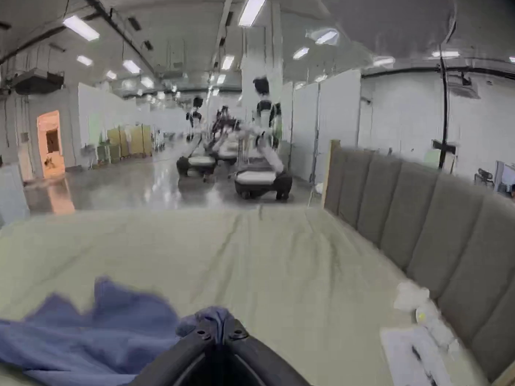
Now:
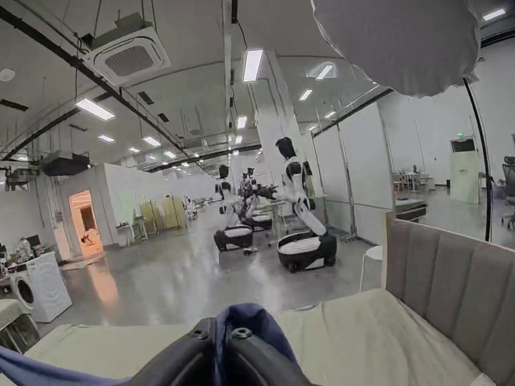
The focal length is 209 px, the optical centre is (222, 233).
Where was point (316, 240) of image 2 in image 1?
[273, 174]
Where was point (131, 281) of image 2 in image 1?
[90, 202]
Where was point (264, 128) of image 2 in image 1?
[249, 73]
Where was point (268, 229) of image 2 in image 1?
[231, 164]
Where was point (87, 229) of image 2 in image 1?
[50, 151]
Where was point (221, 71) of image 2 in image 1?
[218, 11]
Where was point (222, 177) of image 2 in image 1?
[195, 106]
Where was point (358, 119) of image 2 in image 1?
[339, 80]
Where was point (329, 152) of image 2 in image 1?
[304, 104]
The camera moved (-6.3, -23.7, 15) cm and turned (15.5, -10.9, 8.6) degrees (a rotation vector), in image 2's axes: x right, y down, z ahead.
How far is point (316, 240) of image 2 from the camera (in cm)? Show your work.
Same point in image 1: (273, 174)
Lens distortion: too large to triangulate
Depth by eye ~ 221.4 cm
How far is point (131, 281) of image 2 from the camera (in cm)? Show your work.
Same point in image 1: (90, 202)
Lens distortion: too large to triangulate
Depth by eye ~ 325.0 cm
